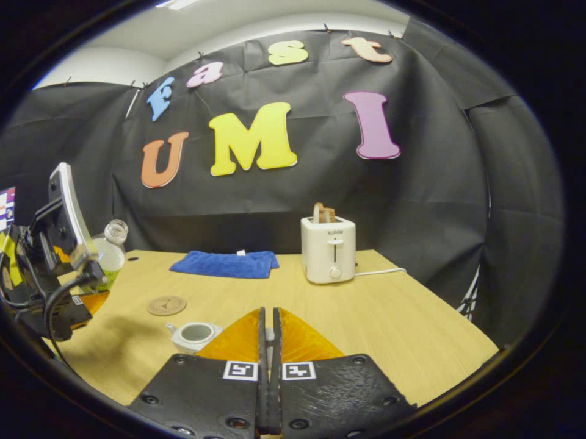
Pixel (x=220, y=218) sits 31.4 inches from the camera.
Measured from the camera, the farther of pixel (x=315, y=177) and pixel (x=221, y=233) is pixel (x=221, y=233).
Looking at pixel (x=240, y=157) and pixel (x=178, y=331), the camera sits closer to pixel (x=178, y=331).
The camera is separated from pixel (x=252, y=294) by 17.3 inches.
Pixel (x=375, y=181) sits 26.2 inches from the camera.
